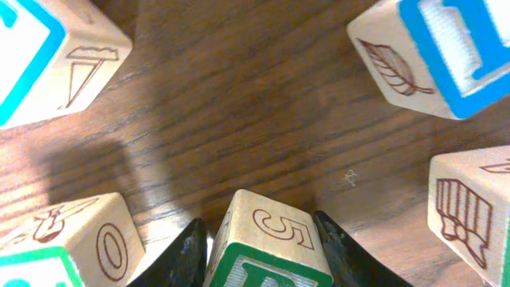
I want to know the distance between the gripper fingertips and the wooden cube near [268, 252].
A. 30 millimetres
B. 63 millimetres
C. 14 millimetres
A. 30 millimetres
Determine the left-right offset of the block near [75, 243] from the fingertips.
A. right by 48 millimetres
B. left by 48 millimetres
B. left by 48 millimetres
